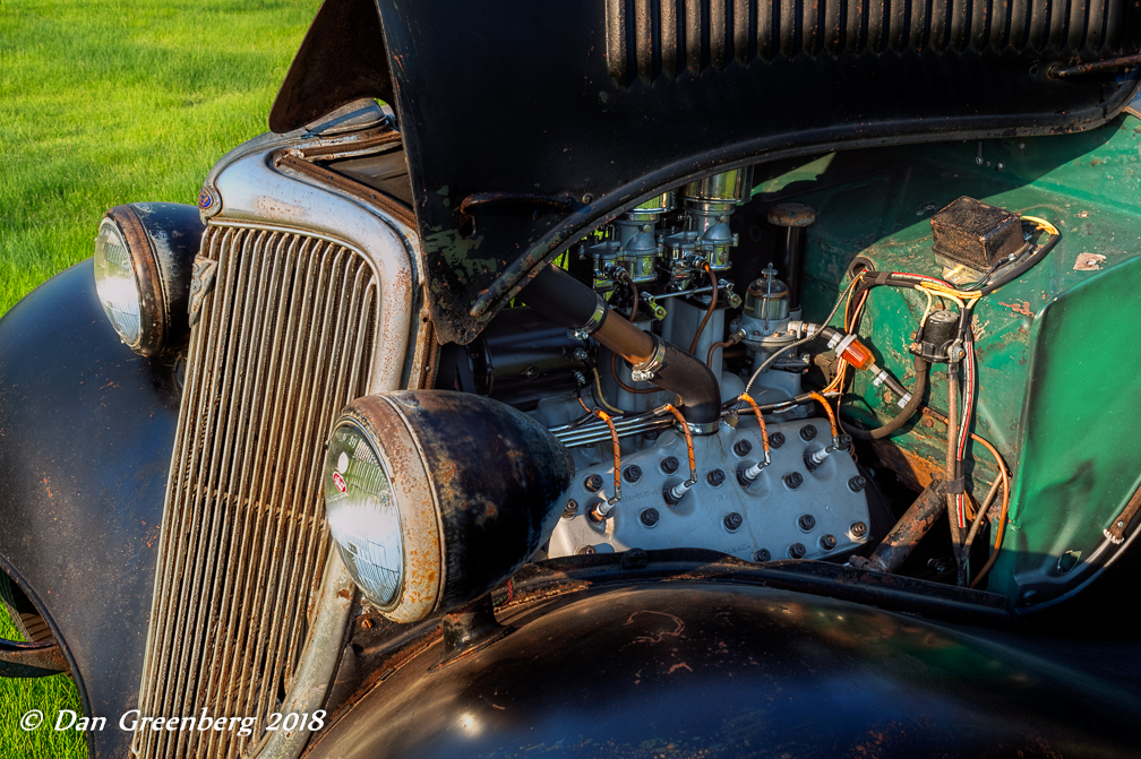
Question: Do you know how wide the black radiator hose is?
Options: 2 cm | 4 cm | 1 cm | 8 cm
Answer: 4 cm

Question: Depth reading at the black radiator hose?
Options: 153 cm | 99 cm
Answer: 153 cm

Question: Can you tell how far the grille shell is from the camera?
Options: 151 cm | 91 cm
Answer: 151 cm

